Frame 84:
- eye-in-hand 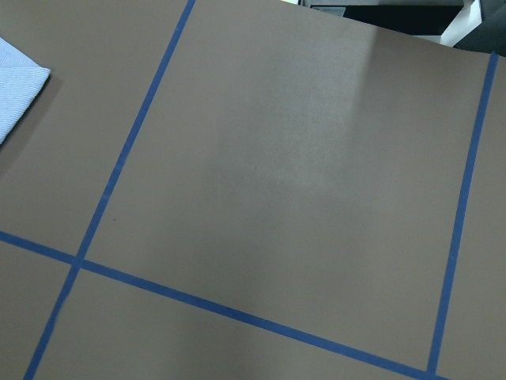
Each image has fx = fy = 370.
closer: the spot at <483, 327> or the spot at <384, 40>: the spot at <483, 327>
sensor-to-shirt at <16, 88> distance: 45.5 centimetres
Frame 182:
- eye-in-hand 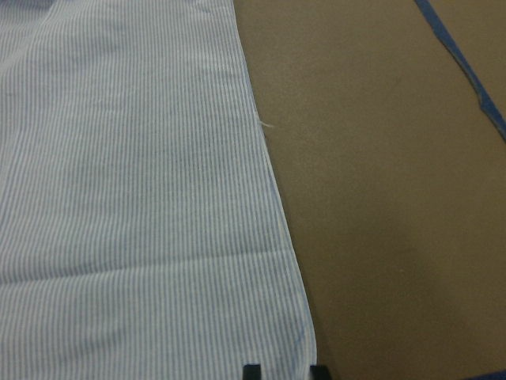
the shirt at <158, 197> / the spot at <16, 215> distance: 8.1 centimetres
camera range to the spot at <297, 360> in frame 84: 38.6 centimetres
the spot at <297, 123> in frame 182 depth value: 22.7 centimetres
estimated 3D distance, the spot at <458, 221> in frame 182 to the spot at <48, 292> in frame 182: 21.5 centimetres
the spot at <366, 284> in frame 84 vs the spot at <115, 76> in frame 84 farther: the spot at <115, 76> in frame 84
